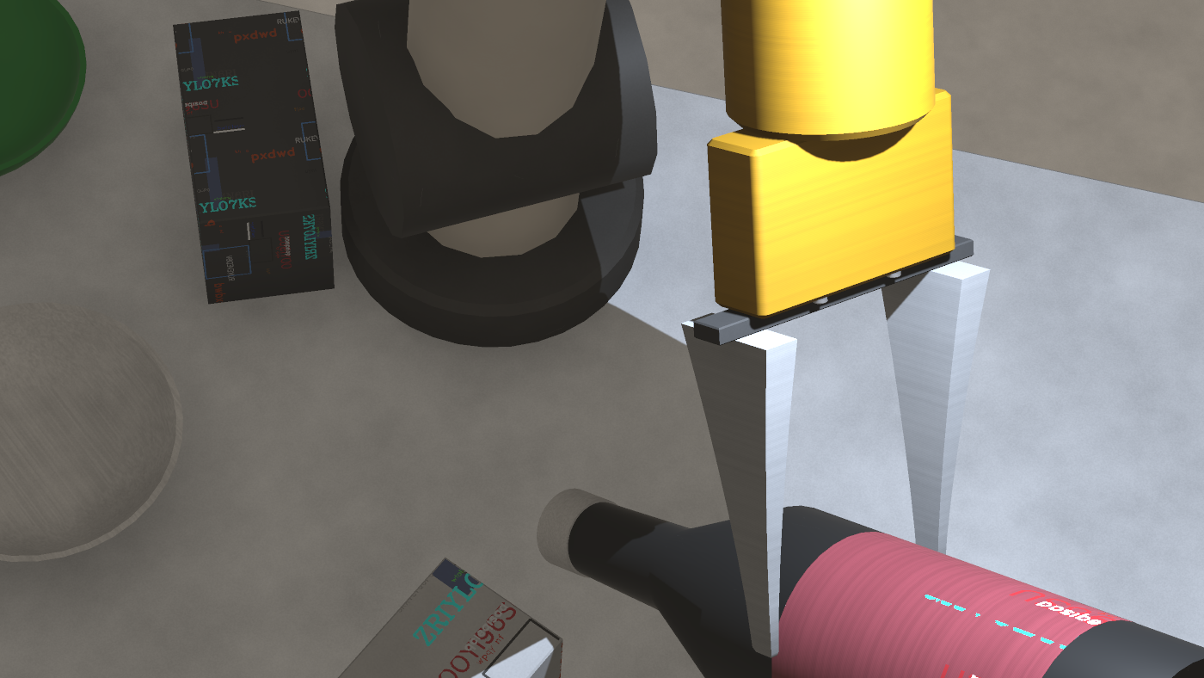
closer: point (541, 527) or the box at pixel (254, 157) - Point (541, 527)
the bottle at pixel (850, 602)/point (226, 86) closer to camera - The bottle at pixel (850, 602)
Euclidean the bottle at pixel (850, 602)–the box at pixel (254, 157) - 0.5 m
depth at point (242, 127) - 1.6 m
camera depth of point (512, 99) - 1.4 m
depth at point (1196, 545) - 1.5 m
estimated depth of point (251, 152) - 1.6 m
